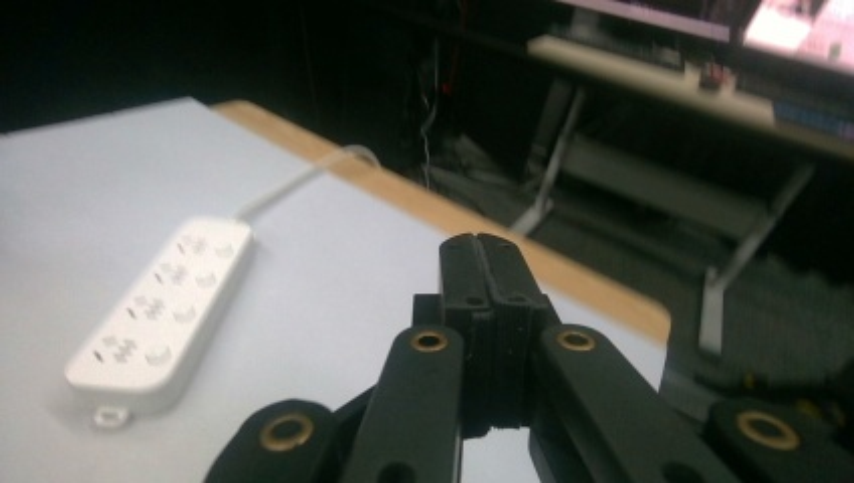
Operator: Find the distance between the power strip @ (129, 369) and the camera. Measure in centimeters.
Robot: 30.7 centimeters.
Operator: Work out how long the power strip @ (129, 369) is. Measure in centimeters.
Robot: 20.3 centimeters.
